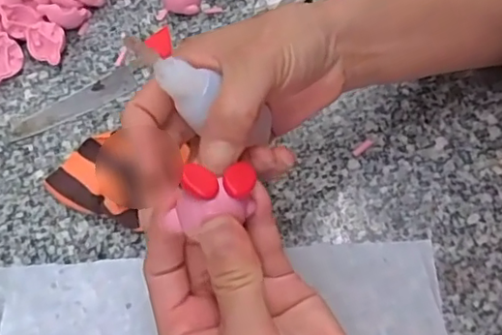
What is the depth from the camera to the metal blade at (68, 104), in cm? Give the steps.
Edges: (12, 138), (133, 74)
True span across the view: about 9.8 cm
Span in the image = sqrt((133 - 12)^2 + (138 - 74)^2) = 137 px
Focal length: about 570 px
Distance from the camera = focal length * true span / span in the image = 570 * 9.8 / 137 = 40.8 cm
